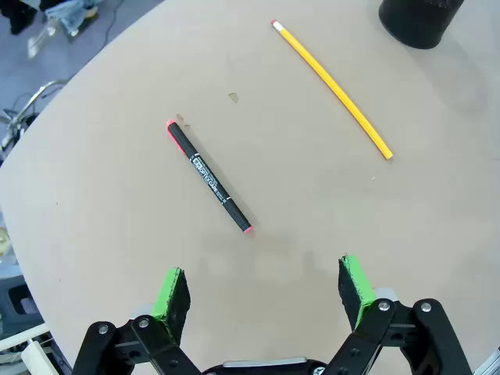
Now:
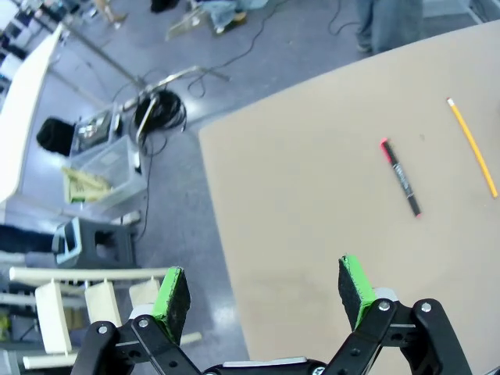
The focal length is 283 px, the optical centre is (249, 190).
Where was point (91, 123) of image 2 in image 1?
out of view
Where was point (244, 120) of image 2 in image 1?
[23, 152]
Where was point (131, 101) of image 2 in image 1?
[7, 137]
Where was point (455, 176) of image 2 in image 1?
[304, 143]
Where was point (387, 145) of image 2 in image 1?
[178, 128]
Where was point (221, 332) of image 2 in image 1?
hidden
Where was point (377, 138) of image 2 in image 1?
[164, 122]
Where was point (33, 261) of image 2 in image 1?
out of view
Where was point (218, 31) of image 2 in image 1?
[73, 35]
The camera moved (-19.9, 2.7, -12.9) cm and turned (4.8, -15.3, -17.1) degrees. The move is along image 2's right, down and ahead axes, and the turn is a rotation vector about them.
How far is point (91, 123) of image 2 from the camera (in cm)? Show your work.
Same point in image 1: out of view, so can't triangulate
Estimated depth ≈ 203.3 cm
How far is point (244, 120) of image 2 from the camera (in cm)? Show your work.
Same point in image 1: (23, 152)
Lens distortion: too large to triangulate
Estimated depth ≈ 52.4 cm
